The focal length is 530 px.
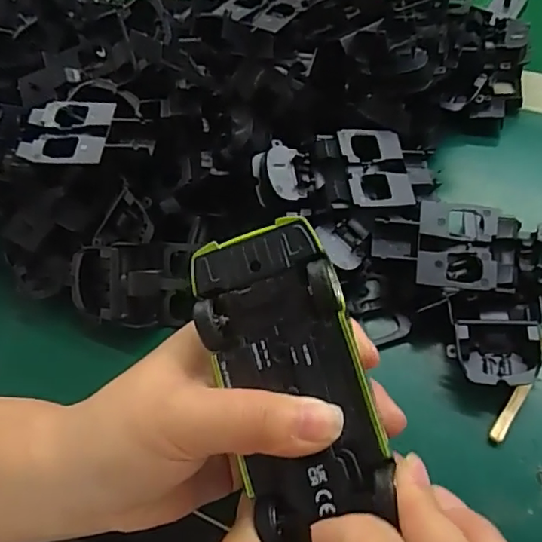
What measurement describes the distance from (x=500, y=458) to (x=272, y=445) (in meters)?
0.11

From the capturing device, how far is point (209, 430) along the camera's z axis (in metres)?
0.18

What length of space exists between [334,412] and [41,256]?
20.9 cm

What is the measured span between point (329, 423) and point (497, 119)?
0.24m

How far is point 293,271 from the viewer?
0.647 ft

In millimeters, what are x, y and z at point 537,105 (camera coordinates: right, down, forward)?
(175, -108, 337)

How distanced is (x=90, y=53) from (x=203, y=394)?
9.79 inches

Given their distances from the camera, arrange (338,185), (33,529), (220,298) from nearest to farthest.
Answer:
(220,298), (33,529), (338,185)

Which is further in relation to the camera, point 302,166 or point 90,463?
point 302,166

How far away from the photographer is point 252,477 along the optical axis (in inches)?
7.49

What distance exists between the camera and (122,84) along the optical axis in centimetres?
31.4

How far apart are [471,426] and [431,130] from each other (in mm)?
174

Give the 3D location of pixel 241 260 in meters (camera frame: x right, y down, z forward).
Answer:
(-0.010, -0.004, 0.203)

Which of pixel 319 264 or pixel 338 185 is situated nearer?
pixel 319 264

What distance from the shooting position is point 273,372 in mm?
194

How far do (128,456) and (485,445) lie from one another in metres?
0.15

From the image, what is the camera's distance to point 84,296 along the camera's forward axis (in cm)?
29.7

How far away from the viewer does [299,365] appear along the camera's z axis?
0.19 m

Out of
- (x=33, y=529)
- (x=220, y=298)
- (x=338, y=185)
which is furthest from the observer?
(x=338, y=185)

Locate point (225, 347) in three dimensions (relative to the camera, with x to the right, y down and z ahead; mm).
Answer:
(-16, 29, 200)

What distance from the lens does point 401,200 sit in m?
0.28

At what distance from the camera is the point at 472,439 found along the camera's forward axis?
9.13 inches

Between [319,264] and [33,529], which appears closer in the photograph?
[319,264]
